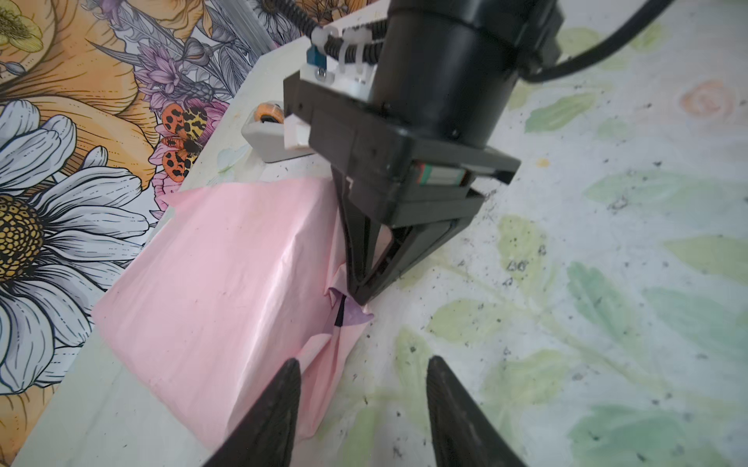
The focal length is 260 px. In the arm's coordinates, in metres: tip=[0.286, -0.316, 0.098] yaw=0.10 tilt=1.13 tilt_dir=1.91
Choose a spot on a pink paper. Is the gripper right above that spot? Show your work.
Pink paper: at (224, 300)
Going straight down, the gripper lands at: (427, 393)
Offset right in the picture ≈ -0.092 m
Offset up in the picture ≈ 0.042 m
Picture right, in the arm's axes = (cos(yaw), sin(yaw)) = (cos(0.10), sin(0.10)) = (0.995, 0.100)
Picture up, in the arm's axes = (-sin(yaw), cos(yaw)) = (-0.100, 0.995)
Move = offset right * picture right + offset up * picture up = -0.092 * (0.995, 0.100) + 0.042 * (-0.100, 0.995) = (-0.096, 0.033) m
Target = tip + move = (0.286, -0.316) + (-0.096, 0.033) = (0.190, -0.283) m
Length of the move = sqrt((-0.096)^2 + 0.033^2) = 0.102 m
Lined up (within 0.02 m)? 0.102 >= 0.02, so no
